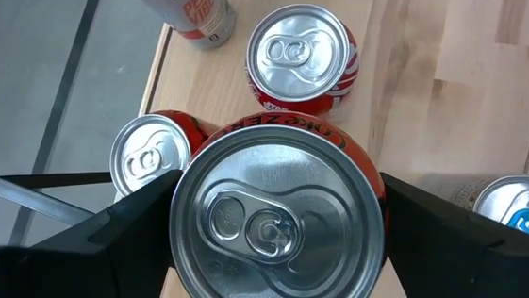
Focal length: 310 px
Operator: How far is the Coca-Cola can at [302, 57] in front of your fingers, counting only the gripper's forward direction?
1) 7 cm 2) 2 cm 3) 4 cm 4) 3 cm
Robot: 1)
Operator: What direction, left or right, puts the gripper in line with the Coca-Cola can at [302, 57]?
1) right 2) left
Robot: 1)
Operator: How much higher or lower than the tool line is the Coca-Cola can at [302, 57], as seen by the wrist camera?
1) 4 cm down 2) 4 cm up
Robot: 2)
